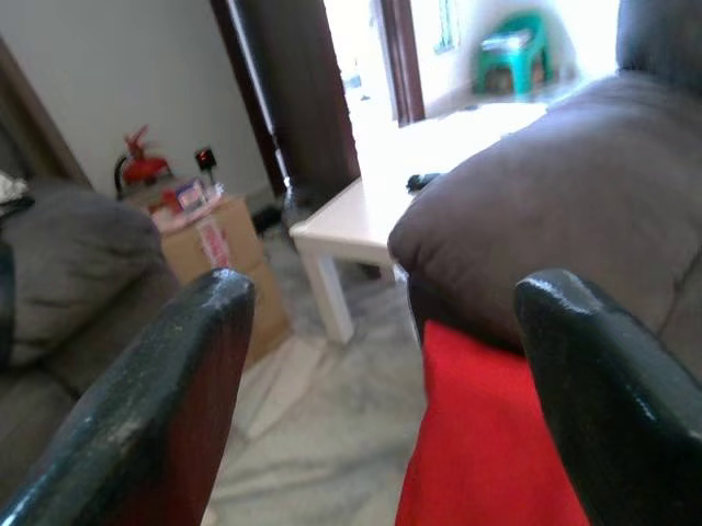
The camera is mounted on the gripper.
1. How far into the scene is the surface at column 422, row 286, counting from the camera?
Around 0.490 m.
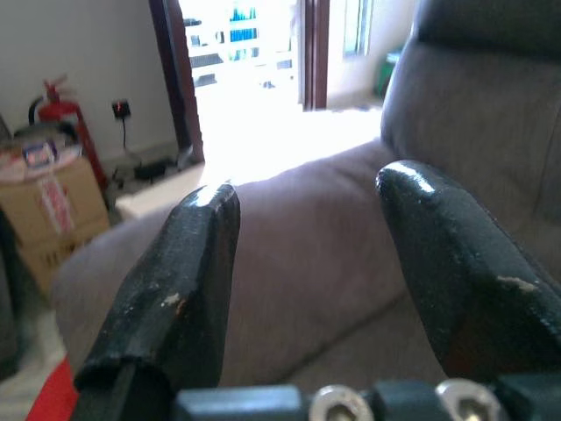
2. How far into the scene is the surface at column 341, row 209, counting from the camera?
Around 0.506 m.
